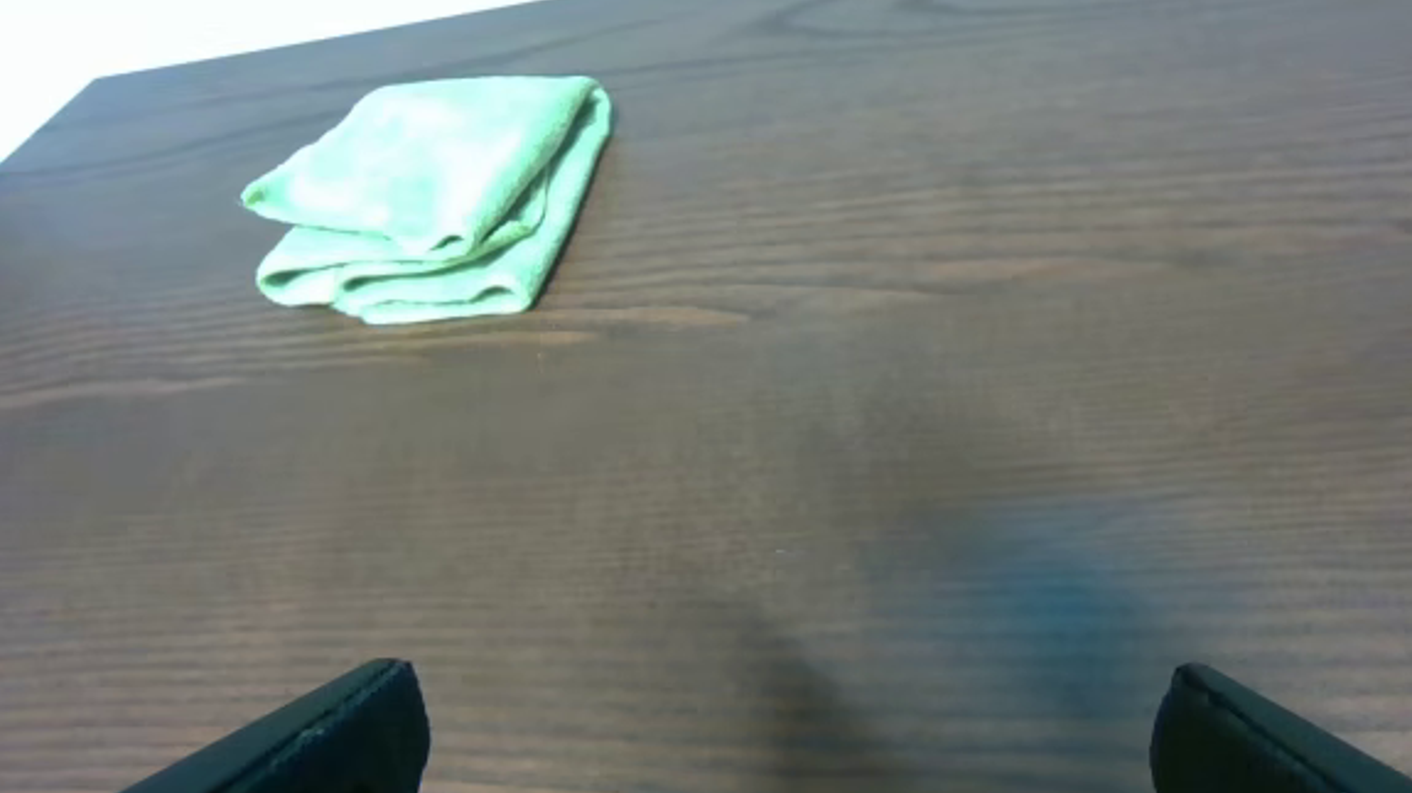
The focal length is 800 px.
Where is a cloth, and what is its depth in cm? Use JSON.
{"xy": [428, 197], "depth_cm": 34.0}
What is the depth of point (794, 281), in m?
0.318
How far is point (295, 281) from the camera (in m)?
0.357
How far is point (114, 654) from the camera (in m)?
0.256
